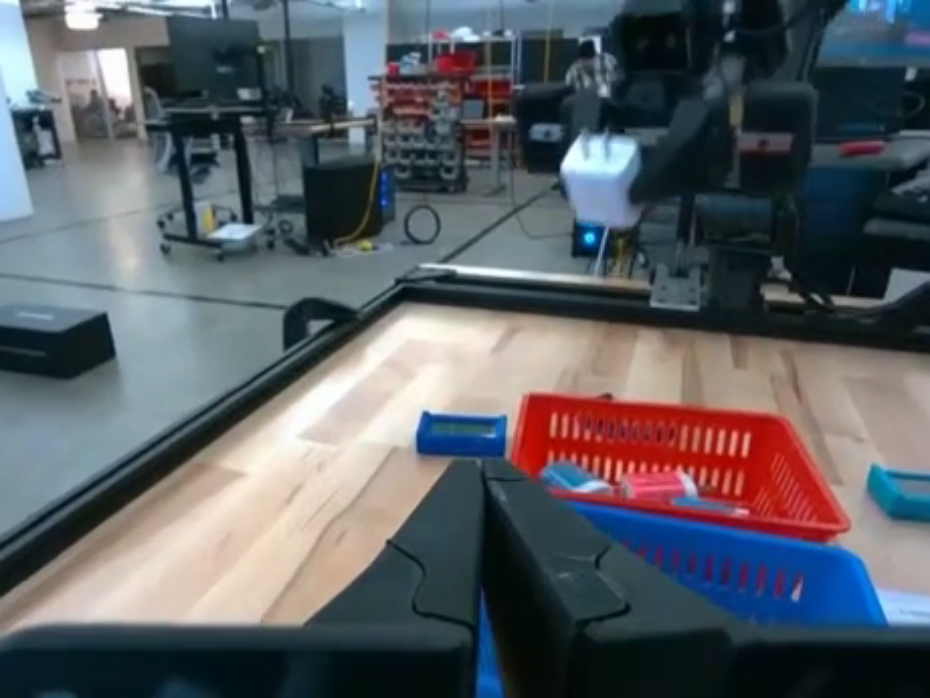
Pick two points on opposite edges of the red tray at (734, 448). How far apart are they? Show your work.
Physical size ≈ 15.8 cm
Opposite edges: (519, 430), (828, 484)
Apparent size = √((828 - 519)² + (484 - 430)²) = 314 px
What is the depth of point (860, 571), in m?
0.258
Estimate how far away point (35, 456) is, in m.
2.165
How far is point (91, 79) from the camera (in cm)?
547.1
